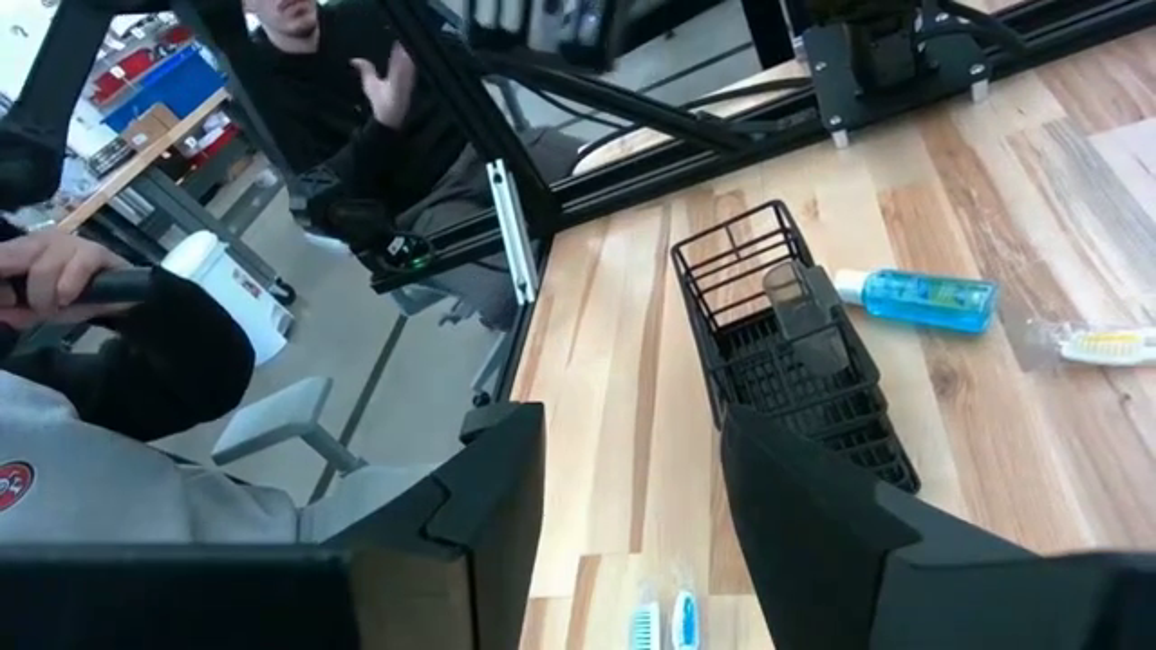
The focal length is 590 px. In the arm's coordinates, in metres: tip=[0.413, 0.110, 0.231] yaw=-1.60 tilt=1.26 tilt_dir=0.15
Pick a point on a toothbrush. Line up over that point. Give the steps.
Toothbrush: at (1102, 349)
Going straight down, the gripper lands: below the picture
Offset right in the picture ≈ 0.168 m
Offset up in the picture ≈ 0.144 m
Picture right, in the arm's axes = (cos(yaw), sin(yaw)) = (cos(-1.60), sin(-1.60)) = (-0.029, -1.000)
Picture up, in the arm's axes = (-sin(yaw), cos(yaw)) = (1.000, -0.029)
Move = offset right × picture right + offset up × picture up = 0.168 × (-0.029, -1.000) + 0.144 × (1.000, -0.029) = (0.139, -0.172) m
Goal = tip + move = (0.413, 0.110) + (0.139, -0.172) = (0.552, -0.062) m
Distance to move = √(0.139² + (-0.172)²) = 0.221 m
Lined up before the move (within 0.02 m)? 0.221 ≥ 0.02, so no
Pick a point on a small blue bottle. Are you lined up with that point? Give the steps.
Small blue bottle: at (932, 300)
Going straight down, the gripper lands: below the picture
Offset right in the picture ≈ 0.114 m
Offset up in the picture ≈ 0.206 m
Picture right, in the arm's axes = (cos(yaw), sin(yaw)) = (cos(-1.60), sin(-1.60)) = (-0.029, -1.000)
Picture up, in the arm's axes = (-sin(yaw), cos(yaw)) = (1.000, -0.029)
Move = offset right × picture right + offset up × picture up = 0.114 × (-0.029, -1.000) + 0.206 × (1.000, -0.029) = (0.203, -0.120) m
Goal = tip + move = (0.413, 0.110) + (0.203, -0.120) = (0.616, -0.010) m
Distance to move = √(0.203² + (-0.120)²) = 0.236 m
Lined up (within 0.02 m)? 0.236 ≥ 0.02, so no
